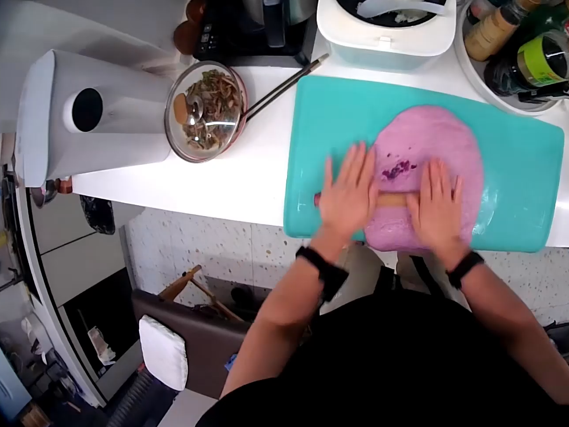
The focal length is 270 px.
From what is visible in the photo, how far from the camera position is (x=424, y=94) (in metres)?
0.426

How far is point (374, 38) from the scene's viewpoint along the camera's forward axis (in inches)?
11.85

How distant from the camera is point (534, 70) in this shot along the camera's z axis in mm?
213

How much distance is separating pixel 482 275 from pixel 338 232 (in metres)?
0.263

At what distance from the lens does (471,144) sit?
1.338 ft

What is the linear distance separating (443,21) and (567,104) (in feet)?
1.294

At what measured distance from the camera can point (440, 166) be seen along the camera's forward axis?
405 mm

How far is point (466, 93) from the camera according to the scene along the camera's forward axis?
0.398 m

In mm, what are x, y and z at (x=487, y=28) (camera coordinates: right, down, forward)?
(299, -299, 258)

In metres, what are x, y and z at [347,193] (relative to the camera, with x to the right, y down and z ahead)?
(0.111, -0.035, 0.466)

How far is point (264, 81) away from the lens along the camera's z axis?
0.514 meters

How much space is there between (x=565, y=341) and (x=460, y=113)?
217.5cm

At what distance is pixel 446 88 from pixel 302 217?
387 mm

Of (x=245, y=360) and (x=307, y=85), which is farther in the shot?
(x=307, y=85)

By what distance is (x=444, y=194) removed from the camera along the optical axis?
1.351 feet

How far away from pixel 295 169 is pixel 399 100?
242mm

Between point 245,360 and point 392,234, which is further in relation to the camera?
point 392,234

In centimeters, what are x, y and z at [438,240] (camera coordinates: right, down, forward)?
(26.8, 5.2, 41.7)

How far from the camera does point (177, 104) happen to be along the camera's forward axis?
46.3 cm

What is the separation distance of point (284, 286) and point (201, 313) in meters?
0.945
